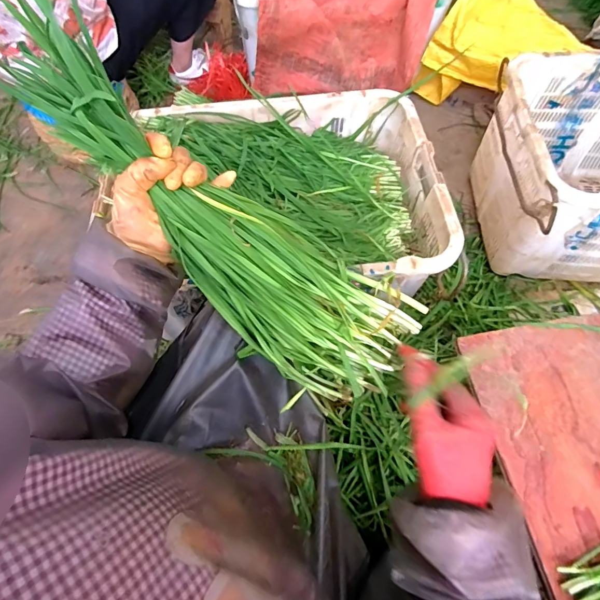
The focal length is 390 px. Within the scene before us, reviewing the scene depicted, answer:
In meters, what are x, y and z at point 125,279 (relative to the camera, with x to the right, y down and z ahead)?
(-0.169, -0.020, 0.361)

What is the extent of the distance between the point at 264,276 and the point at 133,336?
153 mm

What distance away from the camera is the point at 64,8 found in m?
0.763

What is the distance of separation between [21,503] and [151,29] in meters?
1.195

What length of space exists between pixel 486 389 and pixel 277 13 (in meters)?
1.031

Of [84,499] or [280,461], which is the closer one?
[84,499]

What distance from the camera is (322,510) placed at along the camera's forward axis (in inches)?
17.34

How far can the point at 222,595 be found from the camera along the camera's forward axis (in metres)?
0.260

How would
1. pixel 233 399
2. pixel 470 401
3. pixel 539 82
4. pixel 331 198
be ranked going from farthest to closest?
1. pixel 539 82
2. pixel 331 198
3. pixel 233 399
4. pixel 470 401

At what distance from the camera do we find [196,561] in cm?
25.9

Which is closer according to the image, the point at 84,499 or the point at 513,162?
the point at 84,499

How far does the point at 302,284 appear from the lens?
41.6cm

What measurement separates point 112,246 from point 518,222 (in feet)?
2.956

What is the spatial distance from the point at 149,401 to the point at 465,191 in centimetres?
114.1

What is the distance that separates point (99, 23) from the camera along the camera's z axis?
2.804 feet

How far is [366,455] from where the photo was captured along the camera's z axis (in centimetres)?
67.3

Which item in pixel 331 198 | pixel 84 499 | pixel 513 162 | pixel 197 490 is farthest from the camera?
pixel 513 162

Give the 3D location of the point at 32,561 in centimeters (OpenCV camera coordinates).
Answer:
(-13.5, 13.0, 19.5)

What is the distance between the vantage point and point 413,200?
0.861m

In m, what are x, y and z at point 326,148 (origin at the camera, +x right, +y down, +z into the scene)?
(0.057, -0.342, 0.855)

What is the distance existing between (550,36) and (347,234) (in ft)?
3.646

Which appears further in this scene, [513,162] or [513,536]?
[513,162]

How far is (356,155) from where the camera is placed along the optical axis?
2.918 feet
